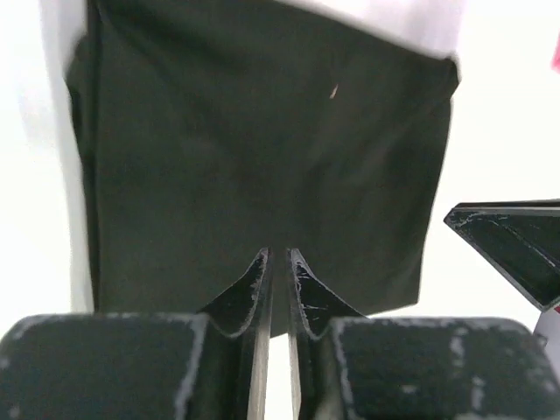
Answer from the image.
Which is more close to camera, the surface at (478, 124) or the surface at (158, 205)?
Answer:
the surface at (158, 205)
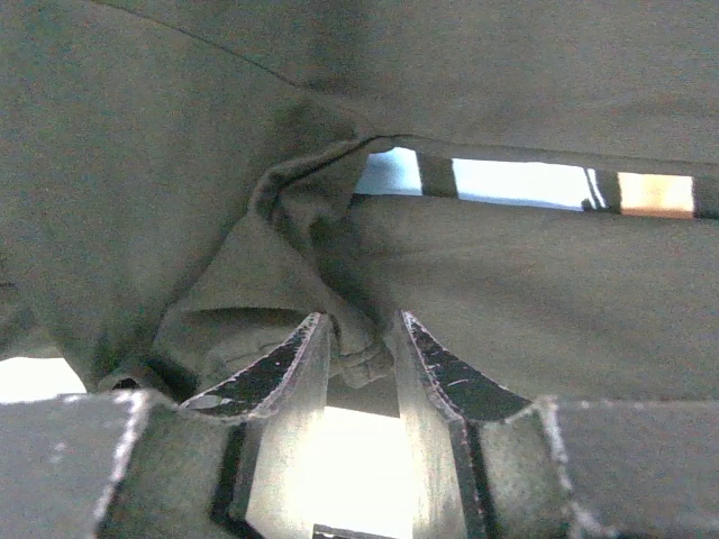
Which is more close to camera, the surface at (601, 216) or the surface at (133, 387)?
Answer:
the surface at (601, 216)
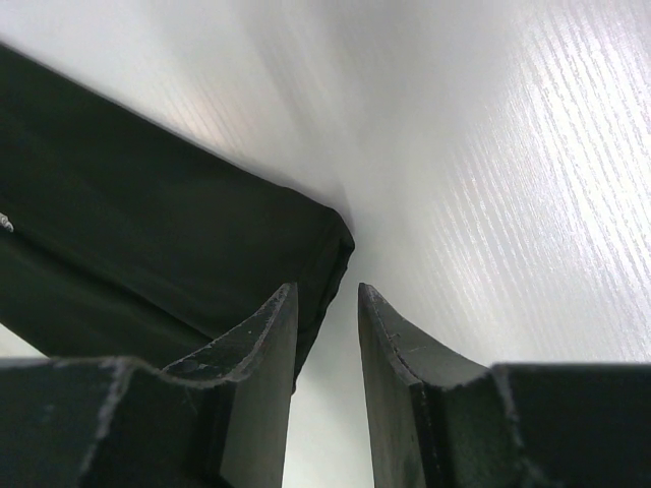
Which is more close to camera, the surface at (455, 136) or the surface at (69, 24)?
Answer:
the surface at (455, 136)
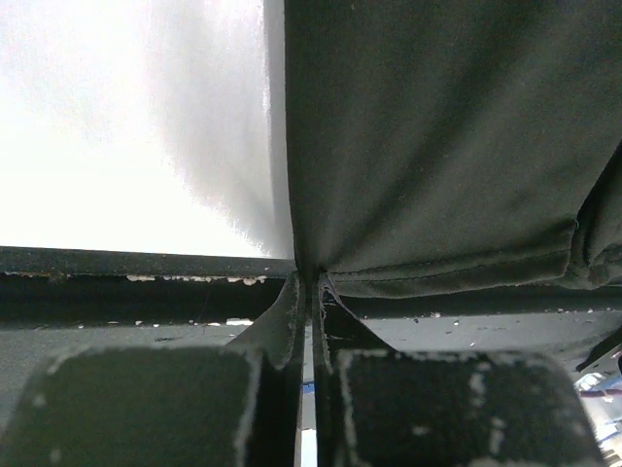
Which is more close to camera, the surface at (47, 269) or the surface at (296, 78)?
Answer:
the surface at (296, 78)
